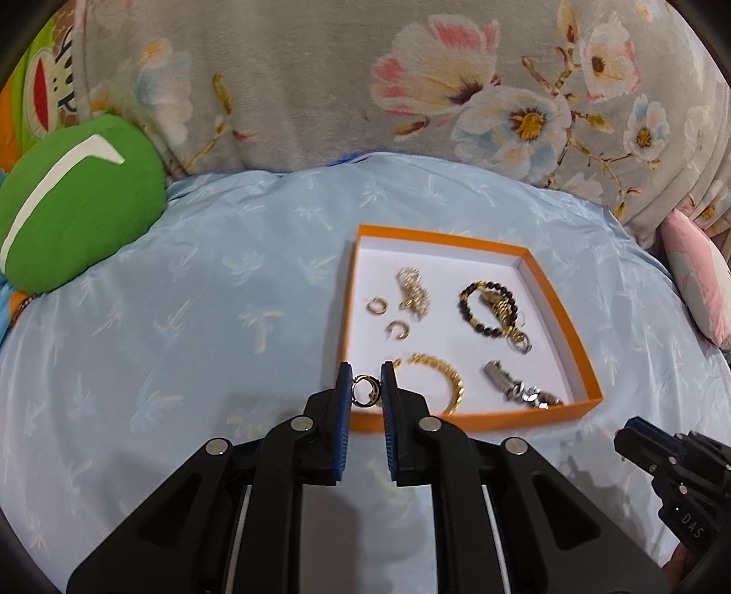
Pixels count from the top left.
Query: Which is closer to where the photo was taken from, the spot at (595, 250) or the spot at (545, 362)? Answer in a sentence.
Result: Measured from the camera, the closer of the spot at (595, 250) and the spot at (545, 362) is the spot at (545, 362).
Query: How far does the spot at (546, 401) sit from the spot at (545, 362)? Answer in a sentence.
Result: The spot at (545, 362) and the spot at (546, 401) are 1.9 inches apart.
Query: Depth estimate for the spot at (196, 259), please. Answer in a sentence.
Result: Looking through the camera, the spot at (196, 259) is about 10.7 inches away.
Query: More than 20 inches between the camera and the spot at (441, 291)?
Result: no
Query: For this image, determine the depth of the spot at (288, 363). Answer in a sentence.
Result: The distance between the camera and the spot at (288, 363) comes out to 7.9 inches.
Query: From this vantage point, how far off is the spot at (546, 401)? Answer in a sentence.
Result: From where the picture was taken, the spot at (546, 401) is about 7.1 inches away.
